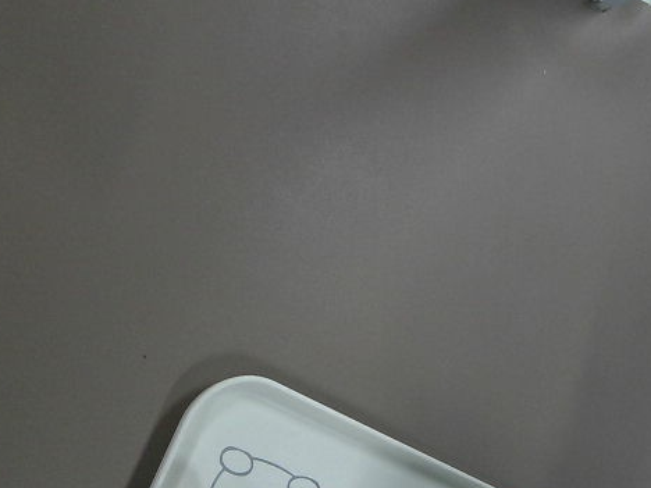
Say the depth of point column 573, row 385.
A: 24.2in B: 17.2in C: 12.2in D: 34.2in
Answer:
B
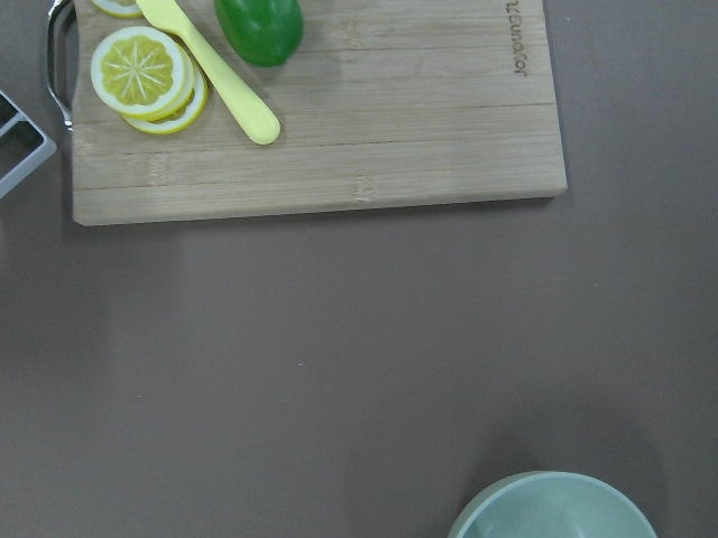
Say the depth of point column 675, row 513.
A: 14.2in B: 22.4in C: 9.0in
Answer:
A
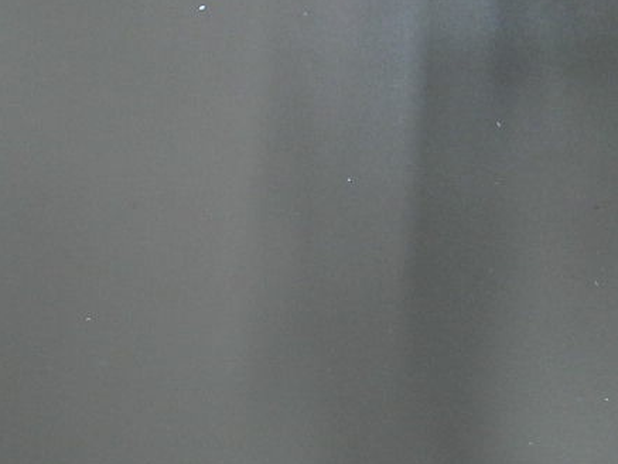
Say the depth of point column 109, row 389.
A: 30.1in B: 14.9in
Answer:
B
